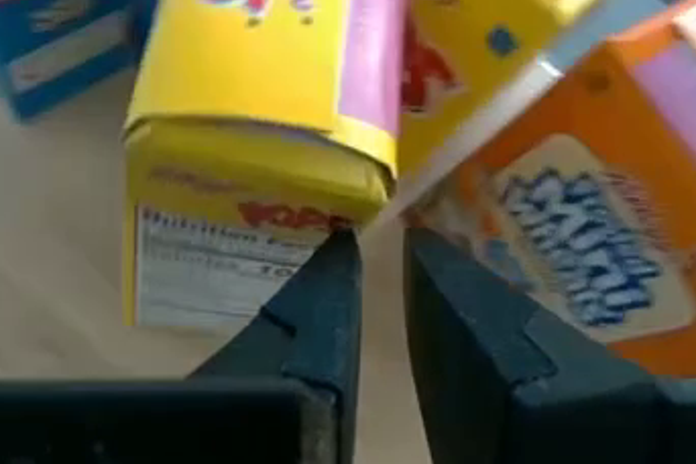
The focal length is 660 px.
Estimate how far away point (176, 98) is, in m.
0.096
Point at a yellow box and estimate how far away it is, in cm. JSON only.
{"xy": [261, 127], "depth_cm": 9.7}
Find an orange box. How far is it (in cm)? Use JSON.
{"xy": [676, 202], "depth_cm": 12.7}
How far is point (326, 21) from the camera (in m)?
0.104
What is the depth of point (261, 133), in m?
0.097
